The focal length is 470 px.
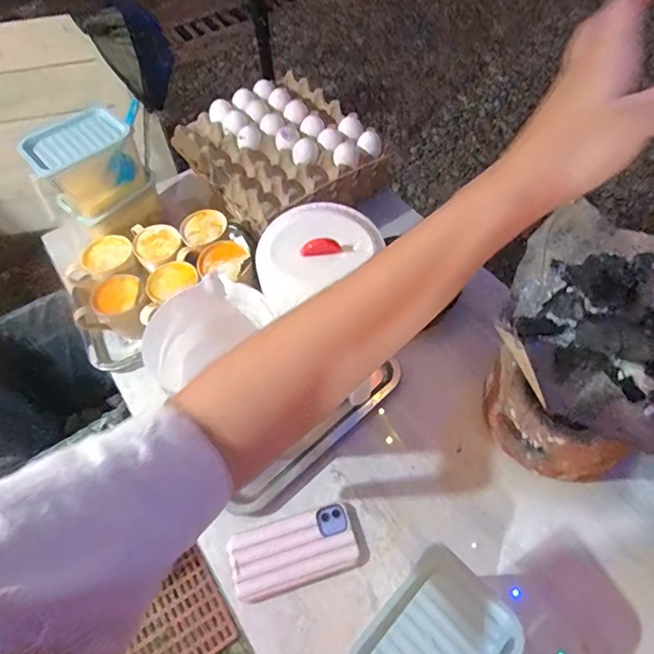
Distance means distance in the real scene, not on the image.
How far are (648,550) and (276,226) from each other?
58.2cm

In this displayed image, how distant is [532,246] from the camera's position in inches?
20.67

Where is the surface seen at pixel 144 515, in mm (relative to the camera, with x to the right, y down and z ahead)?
(-87, 90, 224)

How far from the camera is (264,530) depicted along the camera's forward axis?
583mm

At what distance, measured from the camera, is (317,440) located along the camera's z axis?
25.23 inches

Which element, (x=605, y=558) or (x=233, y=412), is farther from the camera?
(x=605, y=558)

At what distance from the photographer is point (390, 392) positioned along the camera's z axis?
675 millimetres

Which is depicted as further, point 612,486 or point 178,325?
point 612,486

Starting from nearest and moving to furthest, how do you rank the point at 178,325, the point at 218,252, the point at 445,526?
1. the point at 178,325
2. the point at 445,526
3. the point at 218,252

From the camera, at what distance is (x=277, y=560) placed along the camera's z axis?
56.4 centimetres

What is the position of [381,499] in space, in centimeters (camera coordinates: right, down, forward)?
(7.1, 22.5, 61.3)

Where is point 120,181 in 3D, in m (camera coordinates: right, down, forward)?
(-0.332, -0.234, 0.759)

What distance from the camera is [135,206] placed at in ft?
2.68

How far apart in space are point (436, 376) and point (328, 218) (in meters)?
0.32

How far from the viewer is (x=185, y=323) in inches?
20.94

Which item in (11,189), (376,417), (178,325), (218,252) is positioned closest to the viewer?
(178,325)

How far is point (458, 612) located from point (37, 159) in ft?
2.74

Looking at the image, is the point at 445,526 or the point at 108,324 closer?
the point at 445,526

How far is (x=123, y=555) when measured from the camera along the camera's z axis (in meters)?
0.21

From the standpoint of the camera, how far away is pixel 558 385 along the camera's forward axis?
45.4 cm

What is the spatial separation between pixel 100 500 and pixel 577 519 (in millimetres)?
568

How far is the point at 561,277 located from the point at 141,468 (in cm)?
45.8

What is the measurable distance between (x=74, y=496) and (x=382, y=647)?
1.165ft
